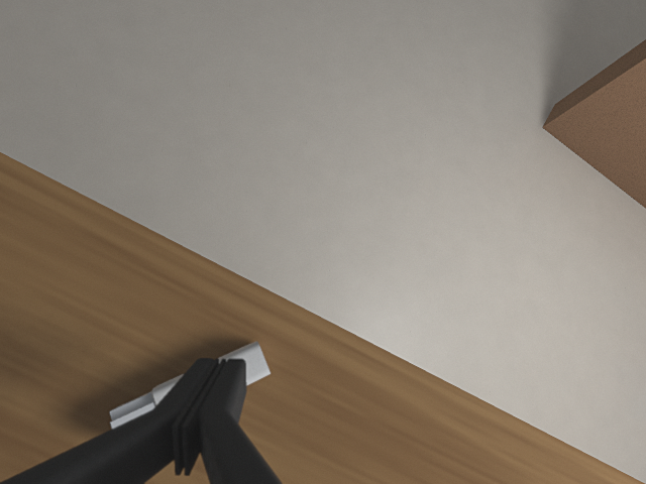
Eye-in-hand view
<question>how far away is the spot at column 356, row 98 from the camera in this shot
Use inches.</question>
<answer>It's about 41.1 in away.</answer>
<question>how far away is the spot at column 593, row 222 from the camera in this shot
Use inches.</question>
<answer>It's about 44.4 in away.</answer>
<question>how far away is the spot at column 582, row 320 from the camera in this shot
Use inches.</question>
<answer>It's about 40.7 in away.</answer>
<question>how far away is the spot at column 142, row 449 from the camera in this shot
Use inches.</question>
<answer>It's about 3.1 in away.</answer>
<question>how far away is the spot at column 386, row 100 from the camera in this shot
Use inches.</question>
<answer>It's about 41.9 in away.</answer>
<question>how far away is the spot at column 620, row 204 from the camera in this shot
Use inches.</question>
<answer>It's about 46.1 in away.</answer>
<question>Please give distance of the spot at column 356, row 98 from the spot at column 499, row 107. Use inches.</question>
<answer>Best guess: 19.4 in.</answer>
